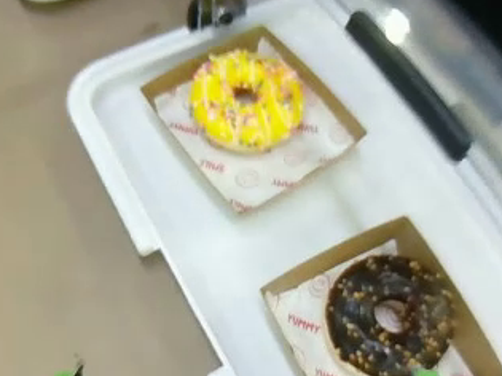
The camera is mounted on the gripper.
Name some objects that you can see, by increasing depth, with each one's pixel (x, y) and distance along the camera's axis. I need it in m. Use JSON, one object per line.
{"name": "cardboard donut box", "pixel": [192, 145], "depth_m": 0.469}
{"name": "yellow donut", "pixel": [243, 101], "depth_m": 0.470}

